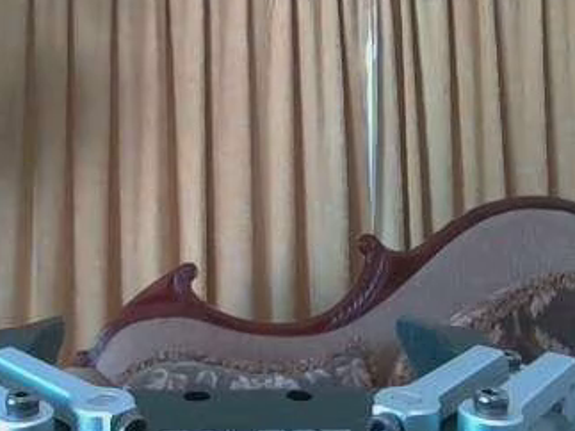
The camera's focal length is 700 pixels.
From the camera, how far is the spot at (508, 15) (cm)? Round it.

about 284 cm

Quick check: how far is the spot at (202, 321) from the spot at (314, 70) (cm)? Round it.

about 111 cm

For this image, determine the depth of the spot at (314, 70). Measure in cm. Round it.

about 270 cm

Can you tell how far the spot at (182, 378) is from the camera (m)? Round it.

about 1.84 m

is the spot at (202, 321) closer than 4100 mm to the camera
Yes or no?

yes

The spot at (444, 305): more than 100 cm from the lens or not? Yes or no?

yes

